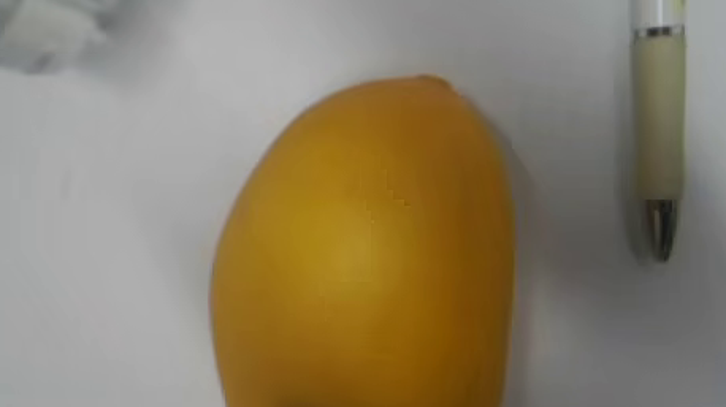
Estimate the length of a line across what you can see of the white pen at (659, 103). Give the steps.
Physical size ≈ 1.2 cm
Opposite edges: (635, 103), (684, 103)
Apparent size = 684 − 635 = 49 px
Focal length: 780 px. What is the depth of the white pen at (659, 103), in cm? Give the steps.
Depth = focal length × physical size ÷ apparent size = 780 × 1.2 ÷ 49 = 19.1 cm
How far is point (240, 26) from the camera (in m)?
0.193
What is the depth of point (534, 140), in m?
0.198
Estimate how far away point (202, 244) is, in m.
0.204
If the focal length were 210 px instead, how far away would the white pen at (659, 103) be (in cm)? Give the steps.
Depth = focal length × physical size ÷ apparent size = 210 × 1.2 ÷ 49 = 5.1 cm
